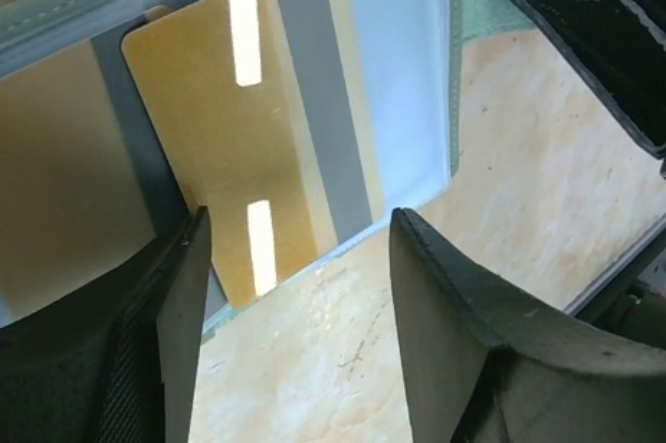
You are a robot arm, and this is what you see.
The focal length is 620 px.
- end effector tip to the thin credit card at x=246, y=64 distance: 0.04 meters
